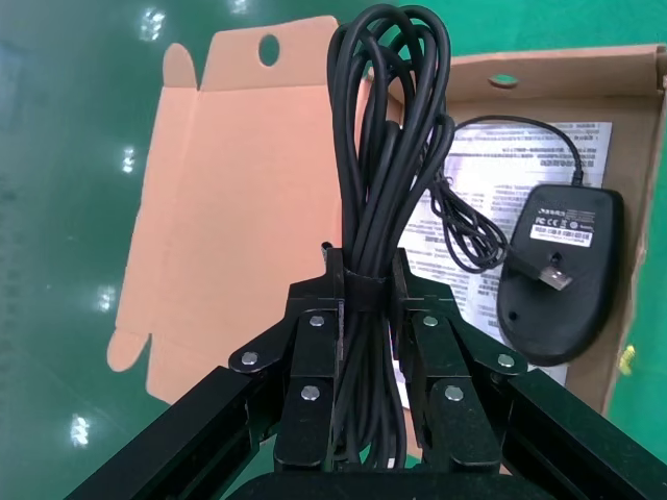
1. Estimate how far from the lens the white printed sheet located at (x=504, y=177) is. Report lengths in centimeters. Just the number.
28.5
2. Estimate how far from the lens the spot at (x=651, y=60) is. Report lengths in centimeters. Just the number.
21.0
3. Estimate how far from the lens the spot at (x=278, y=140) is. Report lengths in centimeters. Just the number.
34.5
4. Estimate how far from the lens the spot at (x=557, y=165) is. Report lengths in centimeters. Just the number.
26.8
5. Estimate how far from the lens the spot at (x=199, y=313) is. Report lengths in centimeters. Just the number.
38.2
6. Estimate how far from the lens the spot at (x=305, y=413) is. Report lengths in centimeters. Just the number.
8.9
